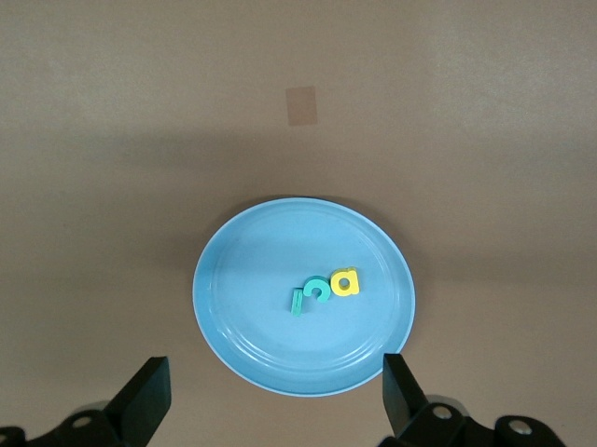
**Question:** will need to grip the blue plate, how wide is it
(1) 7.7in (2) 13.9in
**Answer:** (1) 7.7in

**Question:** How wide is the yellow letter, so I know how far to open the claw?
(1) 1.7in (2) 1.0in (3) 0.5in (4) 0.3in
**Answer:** (2) 1.0in

